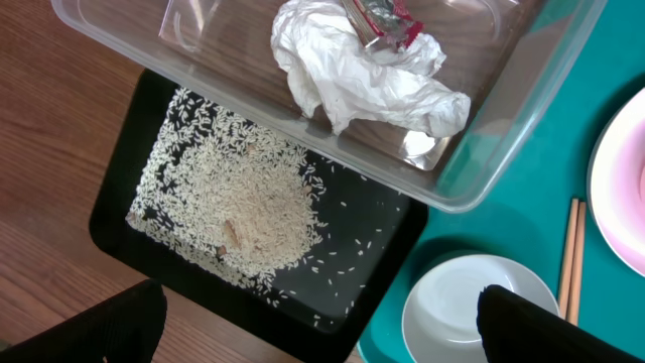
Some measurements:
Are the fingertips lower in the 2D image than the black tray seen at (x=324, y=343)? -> no
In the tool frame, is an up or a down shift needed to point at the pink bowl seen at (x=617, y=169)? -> down
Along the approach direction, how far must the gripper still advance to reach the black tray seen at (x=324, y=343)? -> 15.0 centimetres
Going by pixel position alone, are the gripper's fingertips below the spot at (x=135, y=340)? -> no
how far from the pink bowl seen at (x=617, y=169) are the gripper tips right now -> 29.3 centimetres
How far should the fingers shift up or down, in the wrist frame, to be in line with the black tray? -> down 21.4 centimetres
